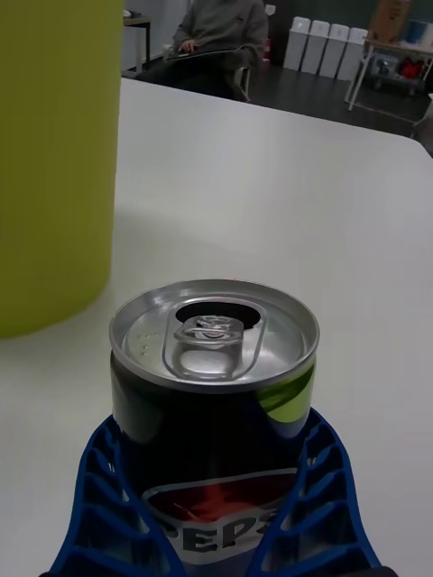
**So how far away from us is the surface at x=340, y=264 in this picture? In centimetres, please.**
36.4 cm

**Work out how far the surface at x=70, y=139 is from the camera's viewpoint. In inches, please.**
7.3 in

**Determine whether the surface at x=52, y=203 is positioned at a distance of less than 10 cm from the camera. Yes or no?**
no

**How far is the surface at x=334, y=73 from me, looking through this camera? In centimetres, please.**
439.2 cm

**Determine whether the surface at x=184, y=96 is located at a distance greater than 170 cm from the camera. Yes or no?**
no

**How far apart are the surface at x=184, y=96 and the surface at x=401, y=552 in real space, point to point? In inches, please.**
32.0 in

